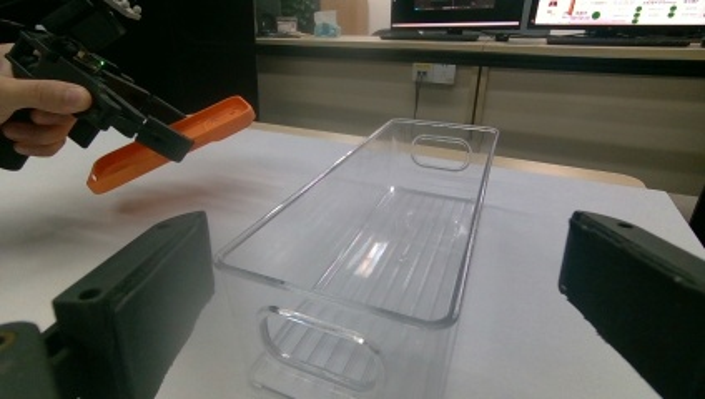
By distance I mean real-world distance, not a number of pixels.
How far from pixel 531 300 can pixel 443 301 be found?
0.057m

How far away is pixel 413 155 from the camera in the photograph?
1.176 feet

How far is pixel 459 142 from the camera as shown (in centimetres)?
33.6

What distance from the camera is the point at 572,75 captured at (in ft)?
4.298

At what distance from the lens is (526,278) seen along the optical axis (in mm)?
249

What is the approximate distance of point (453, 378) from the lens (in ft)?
0.600

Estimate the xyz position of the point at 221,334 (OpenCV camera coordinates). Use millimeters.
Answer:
(-75, 79, 209)

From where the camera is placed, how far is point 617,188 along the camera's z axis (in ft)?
1.235

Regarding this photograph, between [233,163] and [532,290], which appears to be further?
[233,163]

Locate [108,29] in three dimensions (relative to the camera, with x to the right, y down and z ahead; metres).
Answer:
(-0.193, -0.135, 0.285)

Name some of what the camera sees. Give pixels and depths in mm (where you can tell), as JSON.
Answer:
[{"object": "bin", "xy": [333, 349], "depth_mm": 198}, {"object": "case", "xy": [218, 120]}]

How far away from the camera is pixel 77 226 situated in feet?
1.035

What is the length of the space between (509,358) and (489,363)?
1.2 cm

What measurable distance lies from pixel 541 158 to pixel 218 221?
146.5cm

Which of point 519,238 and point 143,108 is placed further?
point 143,108

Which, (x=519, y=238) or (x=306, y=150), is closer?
(x=519, y=238)

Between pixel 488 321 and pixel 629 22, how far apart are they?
1722mm

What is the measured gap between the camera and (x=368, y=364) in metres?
0.190
